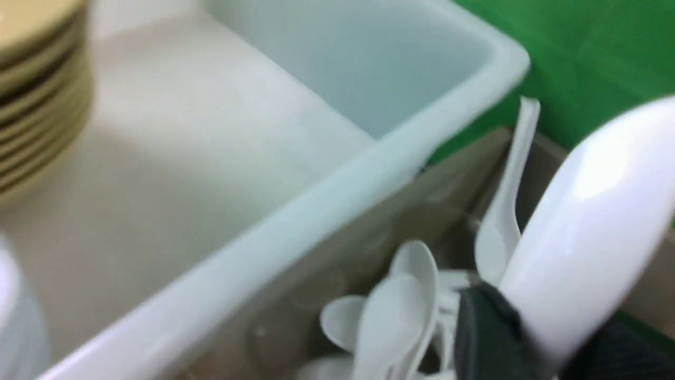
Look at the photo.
When point (x=403, y=232) and point (x=306, y=115) are compared by distance to the camera, the closer is point (x=403, y=232).
Point (x=18, y=62) and point (x=403, y=232) are 0.231m apart.
From point (x=306, y=115) to point (x=428, y=269) it is 0.245m.
The image puts point (x=18, y=62) at a depth of 0.242m.
